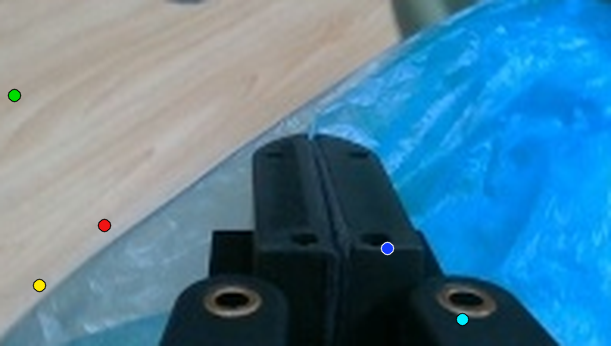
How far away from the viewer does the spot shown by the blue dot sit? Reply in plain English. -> From the viewpoint of this photo, the spot shown by the blue dot is 0.081 m away.
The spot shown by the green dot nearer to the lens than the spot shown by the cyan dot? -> no
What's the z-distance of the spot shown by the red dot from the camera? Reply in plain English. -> The picture puts the spot shown by the red dot at a depth of 0.336 m.
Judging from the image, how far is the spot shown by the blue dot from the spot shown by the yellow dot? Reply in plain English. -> As the crow flies, the spot shown by the blue dot to the spot shown by the yellow dot is 0.264 m.
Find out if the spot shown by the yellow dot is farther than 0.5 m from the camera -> no
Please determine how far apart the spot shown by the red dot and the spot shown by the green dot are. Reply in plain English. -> The Euclidean distance from the spot shown by the red dot to the spot shown by the green dot measures 0.110 m.
